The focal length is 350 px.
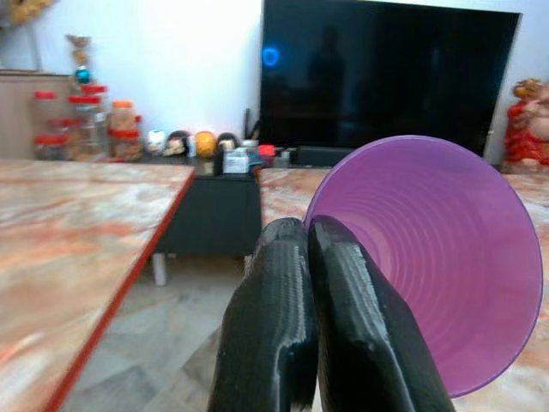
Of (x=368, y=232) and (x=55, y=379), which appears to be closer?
(x=368, y=232)

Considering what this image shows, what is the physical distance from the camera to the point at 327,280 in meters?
0.069

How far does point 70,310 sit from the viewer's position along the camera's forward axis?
0.316 meters

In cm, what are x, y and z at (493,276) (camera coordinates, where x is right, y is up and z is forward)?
(7.4, -2.4, 11.7)

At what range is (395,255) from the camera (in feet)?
0.501

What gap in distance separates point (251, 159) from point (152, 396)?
2.835 feet

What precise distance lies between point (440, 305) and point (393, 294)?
80mm

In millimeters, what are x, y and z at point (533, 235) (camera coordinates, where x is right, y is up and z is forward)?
(80, -9, 107)

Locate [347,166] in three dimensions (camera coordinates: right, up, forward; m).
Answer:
(0.024, 0.013, 0.116)

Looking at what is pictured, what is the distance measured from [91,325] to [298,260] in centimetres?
29.5

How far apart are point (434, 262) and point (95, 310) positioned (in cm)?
29.9

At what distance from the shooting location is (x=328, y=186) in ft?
0.385

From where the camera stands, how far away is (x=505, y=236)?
115mm

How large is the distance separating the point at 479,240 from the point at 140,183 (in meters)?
0.656

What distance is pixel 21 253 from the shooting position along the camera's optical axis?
40.7 cm

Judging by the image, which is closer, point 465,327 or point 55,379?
point 465,327

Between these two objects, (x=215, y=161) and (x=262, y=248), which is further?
(x=215, y=161)

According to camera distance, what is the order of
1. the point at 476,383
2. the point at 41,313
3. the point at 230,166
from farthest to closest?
the point at 230,166, the point at 41,313, the point at 476,383

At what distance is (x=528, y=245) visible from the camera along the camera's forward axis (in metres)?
0.108

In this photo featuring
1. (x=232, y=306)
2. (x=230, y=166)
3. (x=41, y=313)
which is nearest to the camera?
(x=232, y=306)

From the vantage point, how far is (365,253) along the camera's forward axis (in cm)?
7.4

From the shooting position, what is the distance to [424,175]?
0.126 m

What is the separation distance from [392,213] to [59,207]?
1.832 feet
